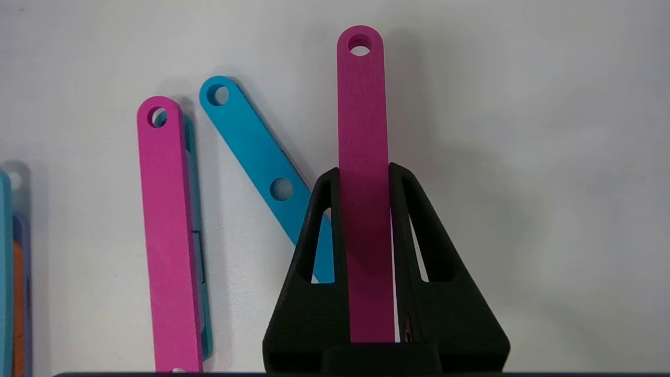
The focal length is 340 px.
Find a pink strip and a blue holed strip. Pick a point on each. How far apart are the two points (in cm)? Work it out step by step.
Pink strip: pixel (178, 351), depth: about 14.5 cm
Blue holed strip: pixel (236, 119), depth: about 15.0 cm
Difference in the image plane: about 10.3 cm
Depth difference = 15.0 - 14.5 = 0.5 cm
Distance = sqrt(difference in the image plane^2 + depth difference^2) = sqrt(10.3^2 + 0.5^2) = 10.3 cm
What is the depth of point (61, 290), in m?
0.16
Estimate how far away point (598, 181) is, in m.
0.14
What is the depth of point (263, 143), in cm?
14.9
